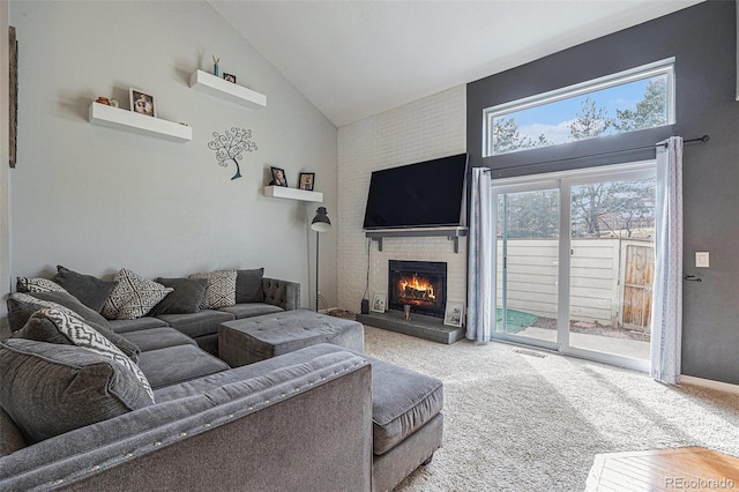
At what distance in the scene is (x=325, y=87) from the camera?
194 inches

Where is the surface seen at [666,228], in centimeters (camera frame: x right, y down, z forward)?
(252, -15, 280)

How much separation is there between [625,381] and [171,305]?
14.1 ft

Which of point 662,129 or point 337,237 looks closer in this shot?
point 662,129

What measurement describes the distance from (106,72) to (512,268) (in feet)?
16.1

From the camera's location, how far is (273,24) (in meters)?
4.13

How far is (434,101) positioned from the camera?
4.49 metres

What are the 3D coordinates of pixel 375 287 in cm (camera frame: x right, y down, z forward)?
(10, 64, 517)

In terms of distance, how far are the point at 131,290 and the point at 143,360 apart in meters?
1.71

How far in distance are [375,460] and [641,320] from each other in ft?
10.1

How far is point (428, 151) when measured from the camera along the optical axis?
4555mm

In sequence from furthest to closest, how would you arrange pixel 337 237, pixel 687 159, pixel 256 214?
1. pixel 337 237
2. pixel 256 214
3. pixel 687 159

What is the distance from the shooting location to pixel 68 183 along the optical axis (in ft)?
10.6

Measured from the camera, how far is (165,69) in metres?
3.81

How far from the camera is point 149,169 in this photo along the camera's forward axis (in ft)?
12.2

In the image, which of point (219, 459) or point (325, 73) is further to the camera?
point (325, 73)

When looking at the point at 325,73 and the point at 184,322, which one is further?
the point at 325,73

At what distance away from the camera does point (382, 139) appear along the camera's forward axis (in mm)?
5105

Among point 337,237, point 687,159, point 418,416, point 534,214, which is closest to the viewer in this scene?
point 418,416

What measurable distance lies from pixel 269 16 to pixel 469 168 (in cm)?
307

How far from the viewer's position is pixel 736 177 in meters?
2.63

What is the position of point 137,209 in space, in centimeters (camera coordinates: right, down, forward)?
(-255, -40, 364)

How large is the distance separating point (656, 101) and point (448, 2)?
2.18m
